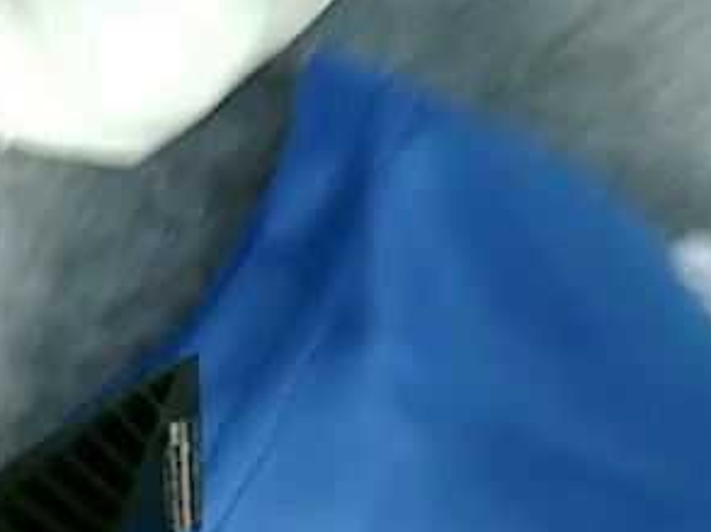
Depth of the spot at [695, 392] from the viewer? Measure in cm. around 17.5 cm
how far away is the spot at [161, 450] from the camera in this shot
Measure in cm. around 11.4 cm
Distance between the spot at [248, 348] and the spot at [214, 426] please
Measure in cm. around 1.4 cm
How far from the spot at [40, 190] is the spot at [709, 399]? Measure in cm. around 10.5 cm
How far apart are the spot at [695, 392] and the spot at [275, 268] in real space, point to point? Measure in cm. around 6.6 cm
